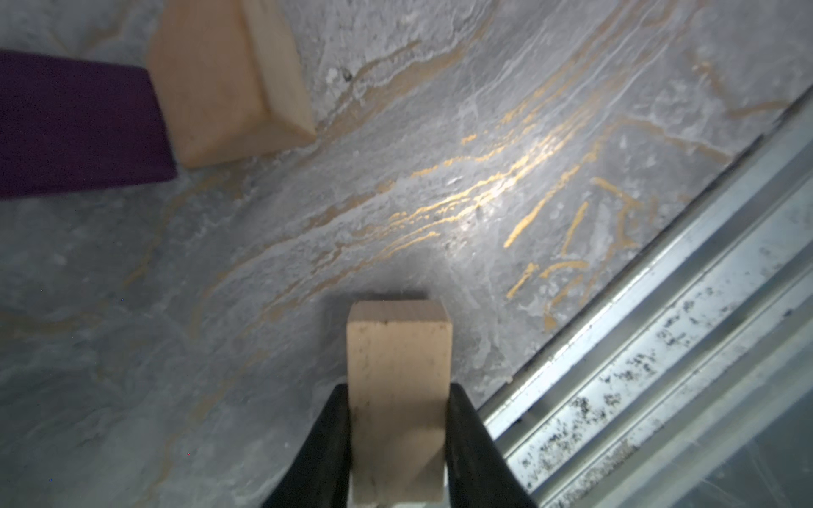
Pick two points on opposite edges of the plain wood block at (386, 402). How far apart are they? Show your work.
Physical span ≈ 2.8 cm
Edges: (349, 403), (447, 401)
Span in the image = sqrt((447 - 349)^2 + (403 - 401)^2) = 98 px
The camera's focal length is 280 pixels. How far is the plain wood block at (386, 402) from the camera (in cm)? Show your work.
Depth = focal length * physical span / span in the image = 280 * 2.8 / 98 = 8.0 cm
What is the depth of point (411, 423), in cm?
8.1
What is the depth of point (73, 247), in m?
0.09
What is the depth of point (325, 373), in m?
0.10
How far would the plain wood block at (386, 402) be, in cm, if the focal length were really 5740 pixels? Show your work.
Depth = focal length * physical span / span in the image = 5740 * 2.8 / 98 = 164.0 cm
